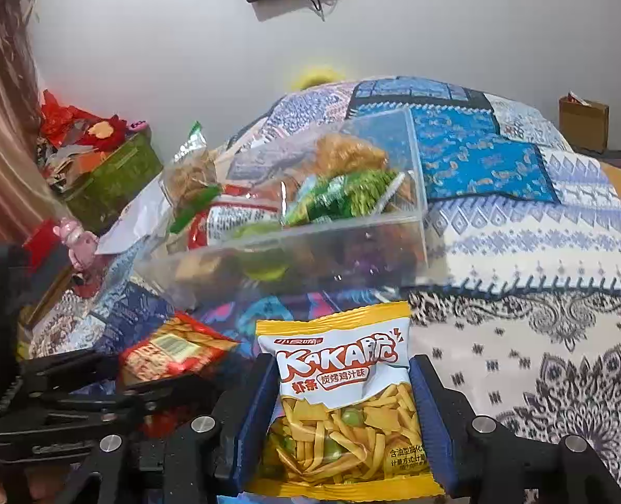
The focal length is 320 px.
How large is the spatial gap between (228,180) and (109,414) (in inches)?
16.18

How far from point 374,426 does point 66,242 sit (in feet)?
3.84

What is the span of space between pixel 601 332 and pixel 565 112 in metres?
1.17

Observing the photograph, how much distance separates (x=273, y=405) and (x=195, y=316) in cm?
20.6

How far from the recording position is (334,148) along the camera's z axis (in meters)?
0.25

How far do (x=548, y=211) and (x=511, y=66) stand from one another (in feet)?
4.05

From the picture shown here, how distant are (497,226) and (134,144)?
69.60 inches

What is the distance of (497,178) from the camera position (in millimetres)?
273

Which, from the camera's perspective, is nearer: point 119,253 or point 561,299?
point 561,299

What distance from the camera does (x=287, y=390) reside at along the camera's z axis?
10.6cm

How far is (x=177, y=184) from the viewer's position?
291mm

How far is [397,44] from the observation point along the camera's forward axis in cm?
107.8

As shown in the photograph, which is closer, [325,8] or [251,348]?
[251,348]

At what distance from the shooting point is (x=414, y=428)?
8.8cm

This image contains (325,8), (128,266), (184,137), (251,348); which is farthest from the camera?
(184,137)

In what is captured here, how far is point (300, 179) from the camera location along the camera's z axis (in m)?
0.26

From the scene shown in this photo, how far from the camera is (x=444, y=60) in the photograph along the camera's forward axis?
3.501 feet

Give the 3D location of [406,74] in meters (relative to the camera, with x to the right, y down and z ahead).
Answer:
(0.378, -0.751, 1.159)

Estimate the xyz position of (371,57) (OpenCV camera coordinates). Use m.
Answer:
(0.230, -0.812, 1.145)

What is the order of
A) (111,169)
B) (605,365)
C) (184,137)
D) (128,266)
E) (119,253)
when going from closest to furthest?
(605,365) → (128,266) → (119,253) → (111,169) → (184,137)

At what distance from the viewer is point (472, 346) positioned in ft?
0.53

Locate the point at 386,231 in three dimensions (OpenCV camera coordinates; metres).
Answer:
(0.046, -0.013, 0.191)

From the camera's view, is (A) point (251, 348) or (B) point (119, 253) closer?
(A) point (251, 348)
